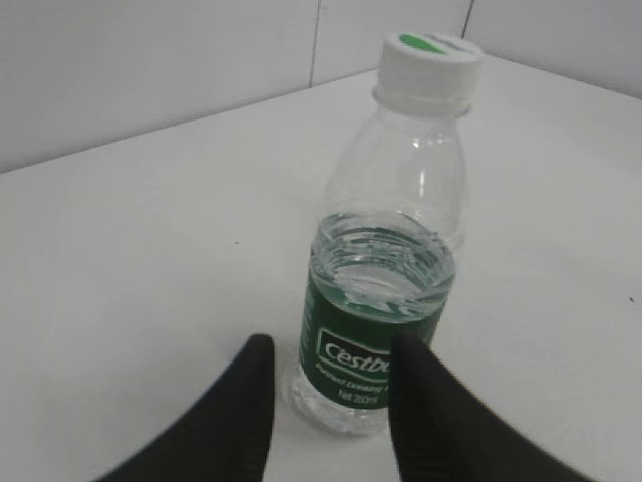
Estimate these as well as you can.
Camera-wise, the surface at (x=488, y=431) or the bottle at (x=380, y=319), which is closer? surface at (x=488, y=431)
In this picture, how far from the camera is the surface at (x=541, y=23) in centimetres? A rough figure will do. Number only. 81
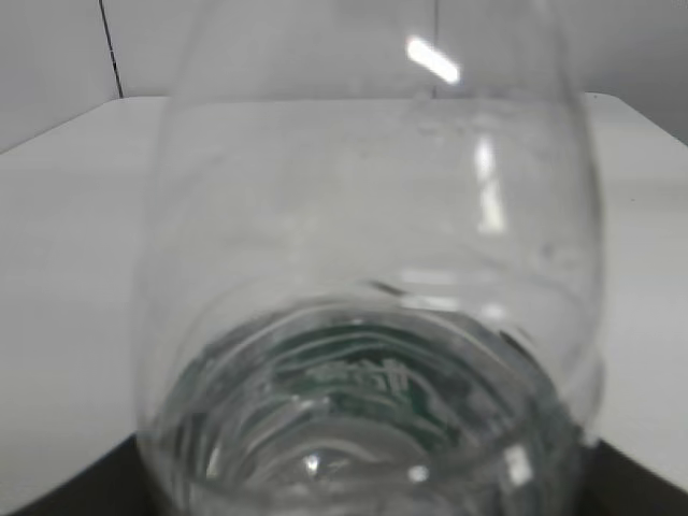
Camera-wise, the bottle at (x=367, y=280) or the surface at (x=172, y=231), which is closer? bottle at (x=367, y=280)
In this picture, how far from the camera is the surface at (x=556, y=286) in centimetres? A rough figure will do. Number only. 27
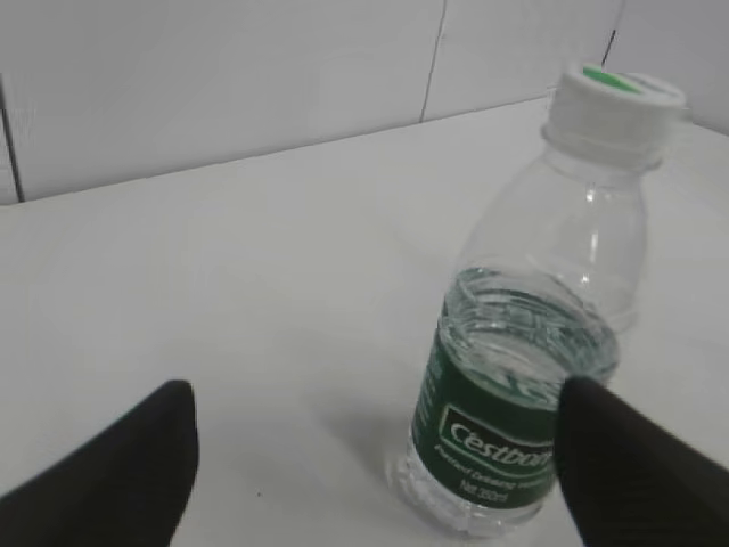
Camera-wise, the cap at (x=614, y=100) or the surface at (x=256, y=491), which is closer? cap at (x=614, y=100)
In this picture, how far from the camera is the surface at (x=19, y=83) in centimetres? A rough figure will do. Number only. 34
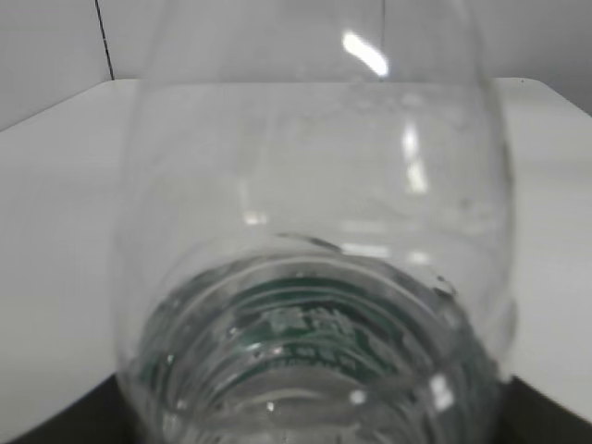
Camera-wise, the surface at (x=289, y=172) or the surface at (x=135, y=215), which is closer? surface at (x=135, y=215)
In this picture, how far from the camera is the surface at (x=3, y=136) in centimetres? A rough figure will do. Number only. 46
